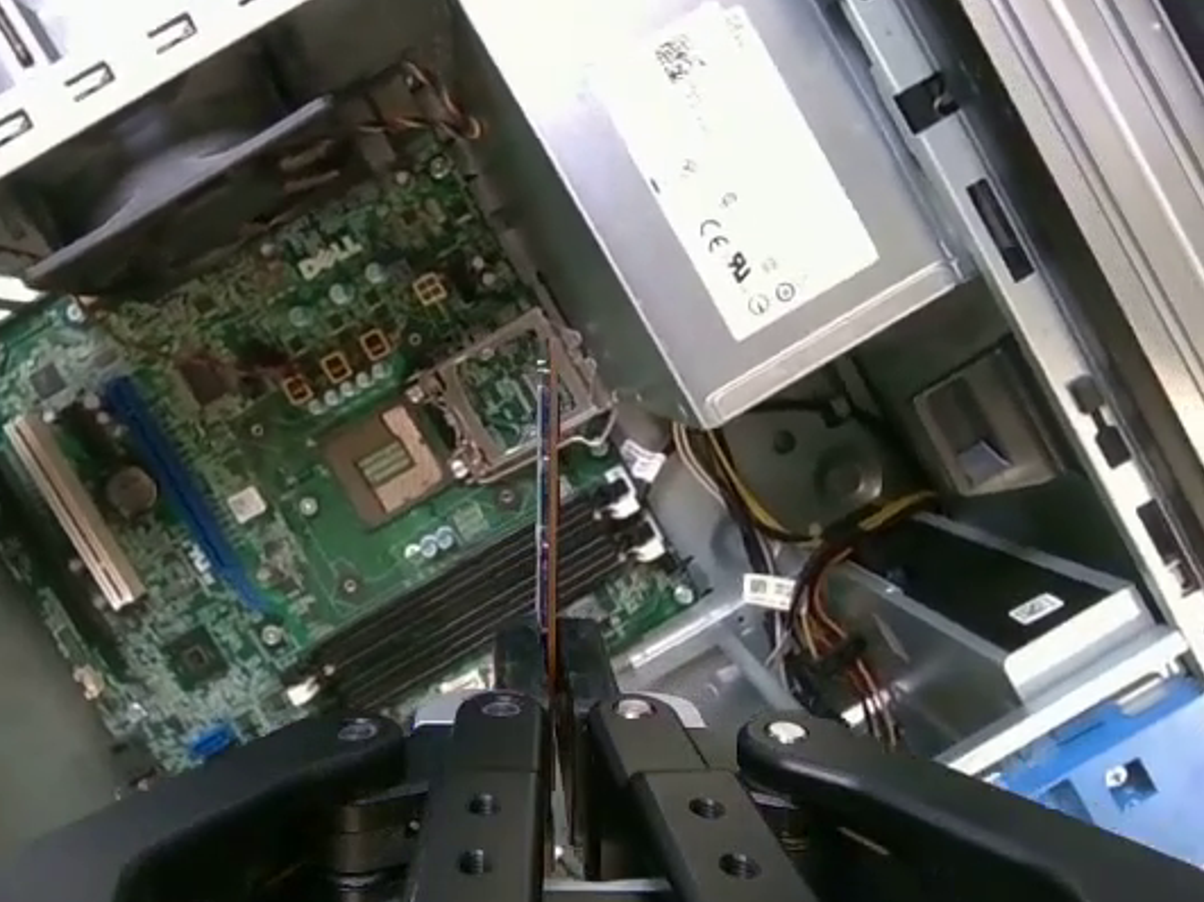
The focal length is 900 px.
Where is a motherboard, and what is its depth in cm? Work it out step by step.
Location: (248, 483)
Endpoints: (37, 609), (585, 358)
Apparent span = sqrt((585 - 37)^2 + (609 - 358)^2) = 603 px
Real span ≈ 24.8 cm
Distance from the camera = focal length * real span / apparent span = 900 * 24.8 / 603 = 37.0 cm
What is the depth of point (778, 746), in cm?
10.5
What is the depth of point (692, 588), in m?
0.374
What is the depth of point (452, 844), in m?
0.083
